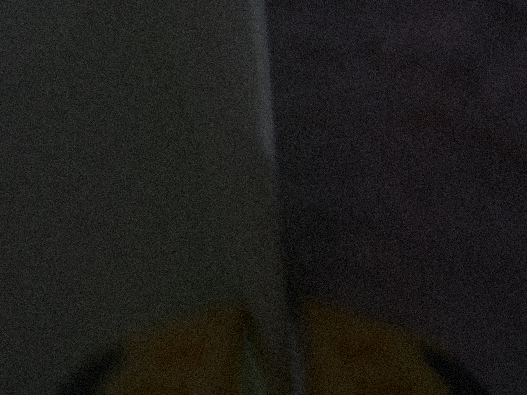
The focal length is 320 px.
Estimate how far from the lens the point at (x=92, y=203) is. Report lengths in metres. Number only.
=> 0.107
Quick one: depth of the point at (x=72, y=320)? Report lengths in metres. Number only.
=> 0.112
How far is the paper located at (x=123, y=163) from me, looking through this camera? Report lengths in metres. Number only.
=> 0.105
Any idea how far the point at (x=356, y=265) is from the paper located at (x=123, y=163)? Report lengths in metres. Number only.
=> 0.078
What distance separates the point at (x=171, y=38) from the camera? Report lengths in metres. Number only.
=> 0.101
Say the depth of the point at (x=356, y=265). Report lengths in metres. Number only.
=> 0.084
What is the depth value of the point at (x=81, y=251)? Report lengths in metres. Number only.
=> 0.109
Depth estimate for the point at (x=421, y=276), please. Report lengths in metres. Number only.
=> 0.075
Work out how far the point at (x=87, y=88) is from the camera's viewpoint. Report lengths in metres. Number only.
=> 0.104
